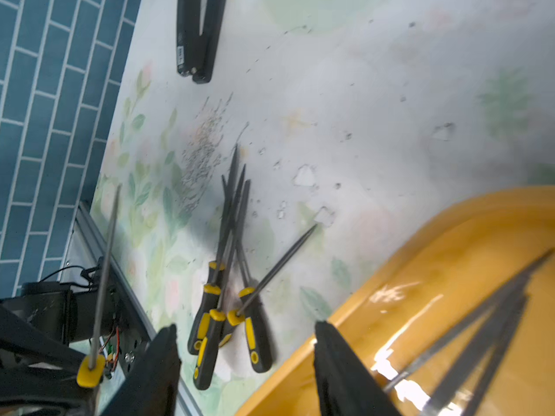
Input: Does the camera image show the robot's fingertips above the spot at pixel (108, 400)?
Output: Yes.
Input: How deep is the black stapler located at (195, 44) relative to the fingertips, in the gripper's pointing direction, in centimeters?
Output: 31.3 centimeters.
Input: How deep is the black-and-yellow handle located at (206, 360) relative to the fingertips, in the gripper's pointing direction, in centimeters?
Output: 9.7 centimeters.
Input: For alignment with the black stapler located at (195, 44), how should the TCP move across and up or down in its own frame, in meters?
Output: Left by 0.053 meters; up by 0.054 meters.
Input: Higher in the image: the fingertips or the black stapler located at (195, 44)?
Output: The black stapler located at (195, 44).
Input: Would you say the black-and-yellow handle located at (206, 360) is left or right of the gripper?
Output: Left.
